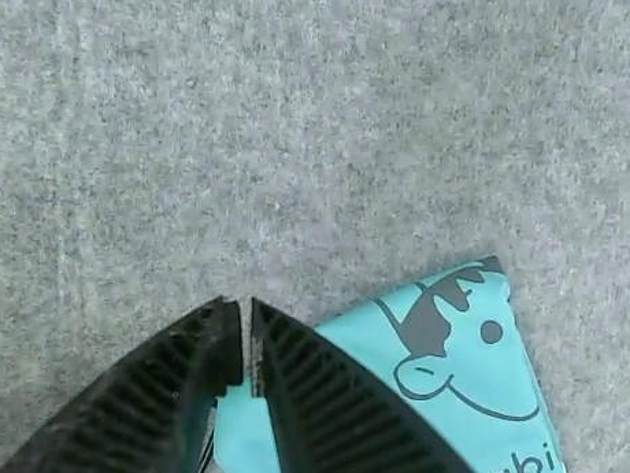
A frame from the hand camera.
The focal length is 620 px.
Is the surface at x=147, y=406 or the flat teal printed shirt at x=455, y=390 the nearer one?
the surface at x=147, y=406
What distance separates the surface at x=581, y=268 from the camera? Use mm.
288 millimeters
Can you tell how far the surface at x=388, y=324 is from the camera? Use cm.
25.1 centimeters
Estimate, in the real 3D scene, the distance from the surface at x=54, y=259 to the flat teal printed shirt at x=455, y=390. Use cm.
16.9 centimeters
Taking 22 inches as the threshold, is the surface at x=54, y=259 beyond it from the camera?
no
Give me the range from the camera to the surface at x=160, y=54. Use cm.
23.7 centimeters
